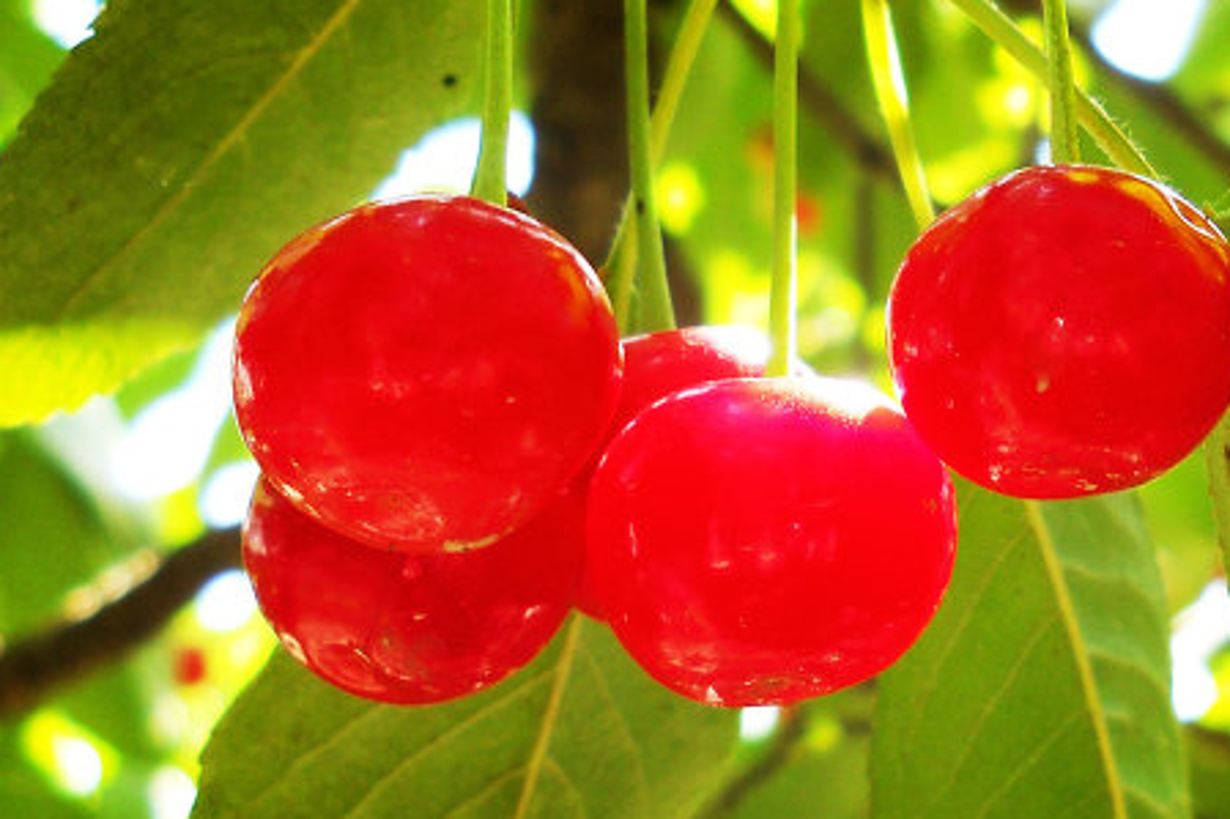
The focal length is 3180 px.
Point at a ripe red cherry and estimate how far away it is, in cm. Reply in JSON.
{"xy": [425, 371], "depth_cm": 15.5}
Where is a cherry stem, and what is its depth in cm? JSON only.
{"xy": [782, 20], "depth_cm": 17.6}
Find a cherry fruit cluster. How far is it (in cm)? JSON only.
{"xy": [683, 439], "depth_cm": 16.0}
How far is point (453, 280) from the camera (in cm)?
15.6
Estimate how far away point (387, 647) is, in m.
0.170
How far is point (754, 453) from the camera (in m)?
0.159
